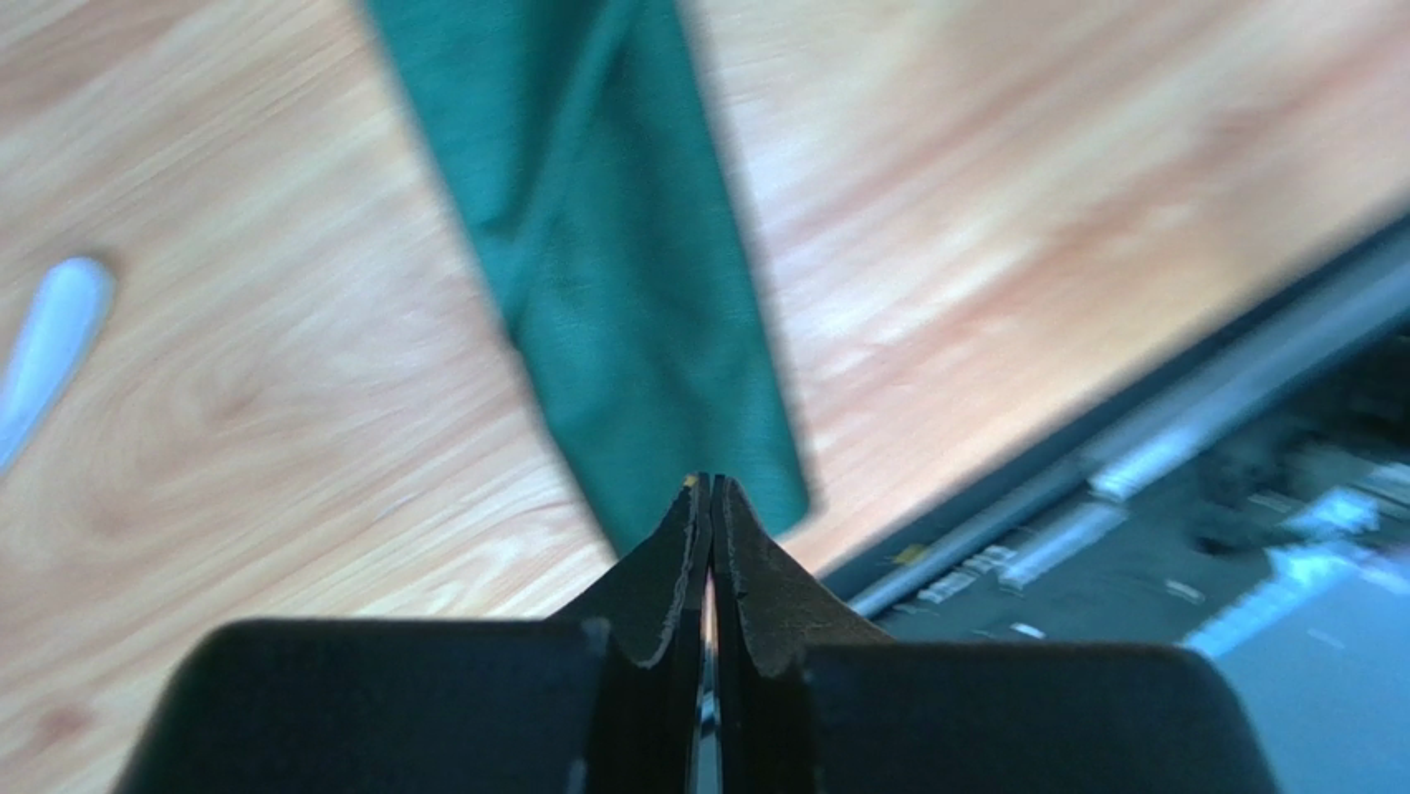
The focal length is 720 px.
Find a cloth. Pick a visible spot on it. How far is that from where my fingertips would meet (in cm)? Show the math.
Where the fingertips would meet: at (710, 492), depth: about 14.9 cm
Cloth: at (550, 81), depth: about 20.4 cm
Ahead = object depth - fingertip depth = 20.4 - 14.9 = 5.5 cm
Right of the fingertips: about -4.7 cm
Down from the fingertips: about -11.1 cm
Distance = sqrt(ahead^2 + right^2 + down^2) = sqrt(5.5^2 + (-4.7)^2 + (-11.1)^2) = 13.2 cm
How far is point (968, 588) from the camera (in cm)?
30.5
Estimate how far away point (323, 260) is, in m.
0.207
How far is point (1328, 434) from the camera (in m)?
0.315
